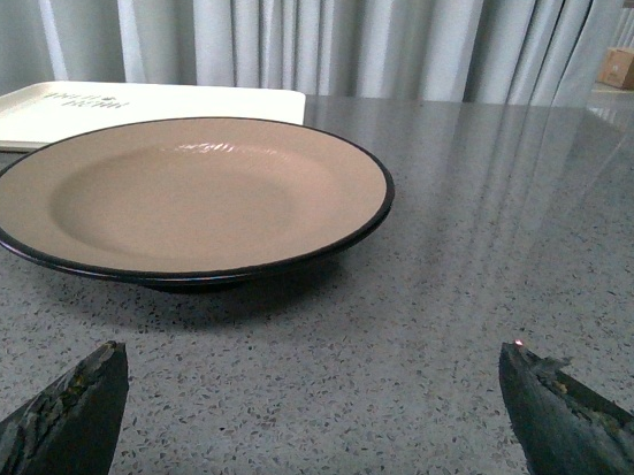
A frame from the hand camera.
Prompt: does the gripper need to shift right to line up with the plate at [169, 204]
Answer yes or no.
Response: No.

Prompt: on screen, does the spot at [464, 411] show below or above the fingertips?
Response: Below.

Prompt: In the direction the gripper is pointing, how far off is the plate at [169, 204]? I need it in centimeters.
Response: 19.4 cm.

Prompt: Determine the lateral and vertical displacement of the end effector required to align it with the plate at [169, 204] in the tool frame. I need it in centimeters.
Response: Left: 7.1 cm / down: 5.0 cm.

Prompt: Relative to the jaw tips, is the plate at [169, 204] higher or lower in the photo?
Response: Higher.

